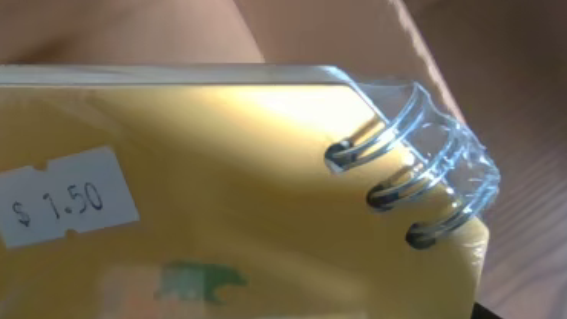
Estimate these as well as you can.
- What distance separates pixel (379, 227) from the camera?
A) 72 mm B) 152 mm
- A
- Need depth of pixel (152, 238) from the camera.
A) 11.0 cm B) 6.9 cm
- B
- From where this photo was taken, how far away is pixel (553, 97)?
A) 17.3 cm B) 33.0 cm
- B
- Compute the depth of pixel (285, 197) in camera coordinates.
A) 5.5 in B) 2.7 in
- B
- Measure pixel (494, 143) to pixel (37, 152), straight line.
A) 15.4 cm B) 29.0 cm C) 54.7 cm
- B
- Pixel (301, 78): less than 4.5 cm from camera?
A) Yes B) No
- B
